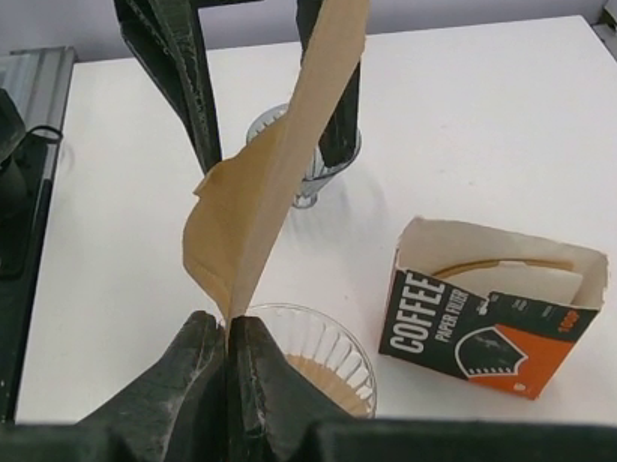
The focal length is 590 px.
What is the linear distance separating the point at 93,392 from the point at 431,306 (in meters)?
0.292

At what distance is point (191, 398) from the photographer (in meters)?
0.085

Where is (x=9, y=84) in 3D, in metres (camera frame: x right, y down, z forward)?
(-0.397, -0.196, 0.747)

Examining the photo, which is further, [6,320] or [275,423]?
[6,320]

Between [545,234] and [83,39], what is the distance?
0.636 m

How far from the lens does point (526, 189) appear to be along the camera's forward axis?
0.653 metres

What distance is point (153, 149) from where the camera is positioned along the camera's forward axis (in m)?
0.680

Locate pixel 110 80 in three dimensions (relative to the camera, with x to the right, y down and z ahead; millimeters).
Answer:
(-263, -200, 761)

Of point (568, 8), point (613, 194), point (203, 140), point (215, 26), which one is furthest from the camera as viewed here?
point (568, 8)

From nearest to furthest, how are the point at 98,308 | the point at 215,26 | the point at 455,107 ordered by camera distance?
the point at 98,308 < the point at 455,107 < the point at 215,26

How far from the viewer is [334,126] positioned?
7.70 inches

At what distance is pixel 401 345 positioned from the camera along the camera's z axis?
0.502 m

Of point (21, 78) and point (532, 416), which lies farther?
point (21, 78)

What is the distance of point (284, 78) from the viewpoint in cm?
76.7

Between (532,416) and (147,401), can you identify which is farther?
(532,416)

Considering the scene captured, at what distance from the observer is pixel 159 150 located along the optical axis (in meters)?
0.678

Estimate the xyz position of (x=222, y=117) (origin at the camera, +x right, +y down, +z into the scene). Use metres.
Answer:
(-0.106, -0.138, 0.717)

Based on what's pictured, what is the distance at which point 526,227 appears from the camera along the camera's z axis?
2.040 feet

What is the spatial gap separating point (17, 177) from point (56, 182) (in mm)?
63

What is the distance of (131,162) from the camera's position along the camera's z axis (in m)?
0.667

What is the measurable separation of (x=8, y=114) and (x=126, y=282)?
19.6 centimetres

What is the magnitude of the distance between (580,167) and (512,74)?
167 mm

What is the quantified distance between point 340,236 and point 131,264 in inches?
8.36
